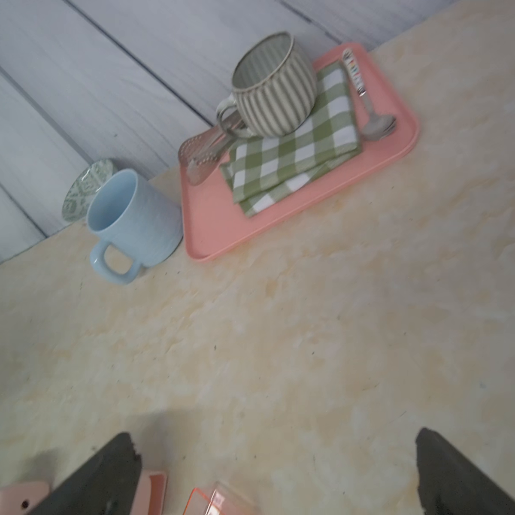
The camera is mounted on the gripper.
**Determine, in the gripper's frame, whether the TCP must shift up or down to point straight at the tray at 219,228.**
down

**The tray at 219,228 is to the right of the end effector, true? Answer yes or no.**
No

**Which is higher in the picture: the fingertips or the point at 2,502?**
The fingertips

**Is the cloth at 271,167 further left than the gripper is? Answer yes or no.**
Yes

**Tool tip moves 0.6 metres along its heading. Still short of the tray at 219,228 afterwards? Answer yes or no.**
No

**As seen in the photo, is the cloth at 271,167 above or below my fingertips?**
Above

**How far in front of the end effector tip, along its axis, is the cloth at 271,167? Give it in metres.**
0.31

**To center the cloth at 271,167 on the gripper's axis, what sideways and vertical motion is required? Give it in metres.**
0.01 to the left; 0.04 up

